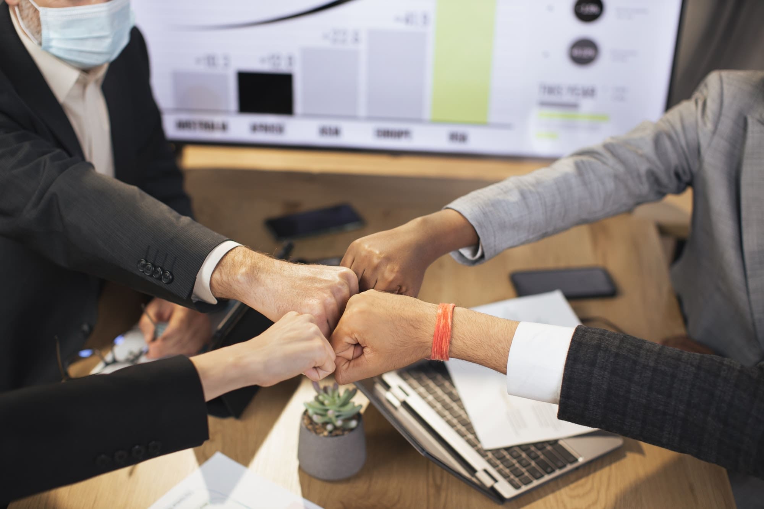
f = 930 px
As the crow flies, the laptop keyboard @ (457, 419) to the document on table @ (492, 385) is 3.0 inches.
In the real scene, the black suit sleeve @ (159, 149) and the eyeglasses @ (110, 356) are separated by 16.6 inches, point to point.
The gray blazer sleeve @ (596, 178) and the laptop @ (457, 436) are 16.8 inches apart.
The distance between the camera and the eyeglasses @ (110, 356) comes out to 46.6 inches.
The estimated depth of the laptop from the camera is 41.5 inches.
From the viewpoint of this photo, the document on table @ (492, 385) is 44.6 inches away.
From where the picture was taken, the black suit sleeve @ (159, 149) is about 58.4 inches away.
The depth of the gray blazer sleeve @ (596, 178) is 49.7 inches.
